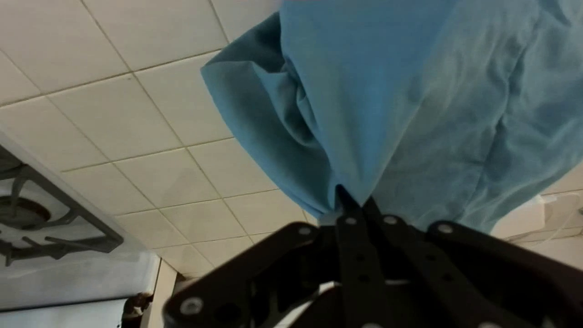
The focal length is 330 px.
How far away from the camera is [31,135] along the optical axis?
0.42 m

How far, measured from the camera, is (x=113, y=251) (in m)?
0.67

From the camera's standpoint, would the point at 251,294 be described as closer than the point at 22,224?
Yes

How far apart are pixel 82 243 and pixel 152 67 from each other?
1.428 feet

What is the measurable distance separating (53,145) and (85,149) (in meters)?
0.04

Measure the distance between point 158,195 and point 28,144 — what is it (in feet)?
0.57

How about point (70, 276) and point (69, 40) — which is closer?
point (69, 40)

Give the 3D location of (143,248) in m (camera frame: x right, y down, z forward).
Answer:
(-0.292, 0.158, 0.648)

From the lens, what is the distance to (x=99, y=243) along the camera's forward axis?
24.28 inches

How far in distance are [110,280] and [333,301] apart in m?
0.69

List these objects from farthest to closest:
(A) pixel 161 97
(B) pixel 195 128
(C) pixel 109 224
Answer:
(C) pixel 109 224 > (B) pixel 195 128 > (A) pixel 161 97

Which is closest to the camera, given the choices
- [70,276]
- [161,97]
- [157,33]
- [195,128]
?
[157,33]

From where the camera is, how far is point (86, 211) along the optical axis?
1.796 ft

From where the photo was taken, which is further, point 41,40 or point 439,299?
point 41,40

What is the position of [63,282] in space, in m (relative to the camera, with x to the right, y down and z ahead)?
(-0.467, 0.234, 0.677)

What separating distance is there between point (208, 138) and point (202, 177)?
0.08 metres

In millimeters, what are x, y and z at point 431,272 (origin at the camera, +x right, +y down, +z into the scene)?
(37, 29, 91)

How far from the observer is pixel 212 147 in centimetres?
43.5

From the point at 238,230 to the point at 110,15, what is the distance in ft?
1.25

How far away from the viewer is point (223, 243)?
2.022 ft

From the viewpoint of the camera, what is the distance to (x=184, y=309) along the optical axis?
3.33 inches

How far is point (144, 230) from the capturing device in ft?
1.93

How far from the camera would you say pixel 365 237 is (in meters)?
0.12
